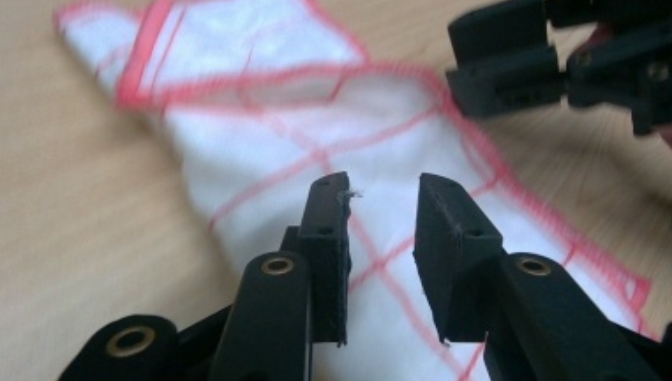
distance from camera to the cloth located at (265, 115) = 7.1 inches
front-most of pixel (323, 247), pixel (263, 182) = Pixel (323, 247)
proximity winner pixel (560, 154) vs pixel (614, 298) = Pixel (614, 298)
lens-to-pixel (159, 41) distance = 7.5 inches
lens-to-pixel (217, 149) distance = 6.4 inches
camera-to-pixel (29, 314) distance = 4.7 inches
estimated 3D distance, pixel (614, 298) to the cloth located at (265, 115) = 7.0 inches
